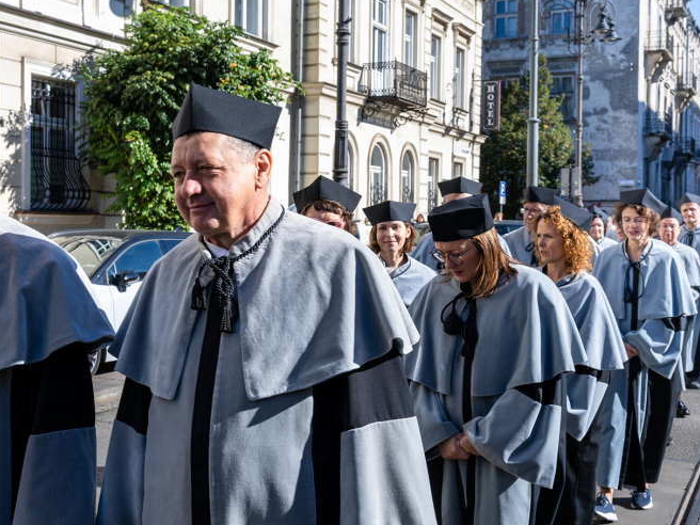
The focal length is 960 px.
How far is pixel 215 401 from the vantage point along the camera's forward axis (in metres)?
2.20

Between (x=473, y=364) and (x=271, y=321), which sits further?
(x=473, y=364)

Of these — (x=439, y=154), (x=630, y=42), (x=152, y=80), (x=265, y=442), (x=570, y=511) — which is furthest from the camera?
(x=630, y=42)

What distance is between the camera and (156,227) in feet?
50.5

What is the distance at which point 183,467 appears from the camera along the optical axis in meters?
2.22

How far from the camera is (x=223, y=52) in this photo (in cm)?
1575

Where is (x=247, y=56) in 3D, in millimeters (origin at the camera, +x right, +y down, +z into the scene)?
(-1779, -3561, 16522)

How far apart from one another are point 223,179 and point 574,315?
9.51 feet

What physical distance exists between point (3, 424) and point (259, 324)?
722 millimetres

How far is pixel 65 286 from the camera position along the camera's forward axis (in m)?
2.40

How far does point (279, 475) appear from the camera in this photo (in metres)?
2.19

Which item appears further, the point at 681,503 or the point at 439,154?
the point at 439,154

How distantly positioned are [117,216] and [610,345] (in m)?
13.1

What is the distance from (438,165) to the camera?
32.0m

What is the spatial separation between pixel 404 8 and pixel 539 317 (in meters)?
26.0

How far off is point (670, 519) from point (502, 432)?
2.85 meters

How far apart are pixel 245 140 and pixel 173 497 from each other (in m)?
0.87

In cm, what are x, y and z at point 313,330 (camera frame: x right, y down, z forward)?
(-9, 16, 224)

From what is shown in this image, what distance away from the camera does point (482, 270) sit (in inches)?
150

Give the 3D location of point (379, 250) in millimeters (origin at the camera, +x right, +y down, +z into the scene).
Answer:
(193, -81, 6425)

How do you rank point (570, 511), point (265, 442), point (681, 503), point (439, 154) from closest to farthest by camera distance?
point (265, 442) < point (570, 511) < point (681, 503) < point (439, 154)

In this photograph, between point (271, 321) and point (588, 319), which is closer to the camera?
point (271, 321)

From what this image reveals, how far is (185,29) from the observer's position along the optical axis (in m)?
16.0
